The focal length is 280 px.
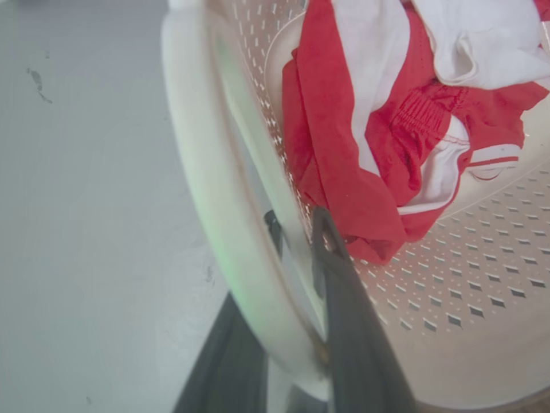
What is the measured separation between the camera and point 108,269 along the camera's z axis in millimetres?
290

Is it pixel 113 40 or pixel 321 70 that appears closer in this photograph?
pixel 321 70

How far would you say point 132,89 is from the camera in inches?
10.41

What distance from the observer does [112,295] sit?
288mm

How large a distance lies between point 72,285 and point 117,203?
9.7cm

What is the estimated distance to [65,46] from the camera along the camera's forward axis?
257 mm

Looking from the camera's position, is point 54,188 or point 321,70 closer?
point 321,70

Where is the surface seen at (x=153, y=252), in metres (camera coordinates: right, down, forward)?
(-0.113, 0.043, 0.280)

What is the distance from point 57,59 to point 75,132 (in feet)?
0.214

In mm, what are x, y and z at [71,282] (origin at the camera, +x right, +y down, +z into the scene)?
(-202, 75, 298)

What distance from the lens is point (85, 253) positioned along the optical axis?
29.4cm

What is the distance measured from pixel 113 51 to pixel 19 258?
0.226m

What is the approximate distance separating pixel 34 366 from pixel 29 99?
0.273 m

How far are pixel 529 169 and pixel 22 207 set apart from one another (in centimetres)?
46.7

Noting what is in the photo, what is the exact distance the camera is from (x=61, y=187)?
11.23 inches

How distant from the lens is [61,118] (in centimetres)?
27.1

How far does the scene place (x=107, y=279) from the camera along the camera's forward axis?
0.290 metres

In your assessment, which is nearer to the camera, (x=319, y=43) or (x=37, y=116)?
(x=319, y=43)

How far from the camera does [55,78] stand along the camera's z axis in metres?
0.264

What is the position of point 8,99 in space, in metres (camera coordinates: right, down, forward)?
(-0.243, -0.098, 0.268)

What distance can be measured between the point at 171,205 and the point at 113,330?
0.133 metres
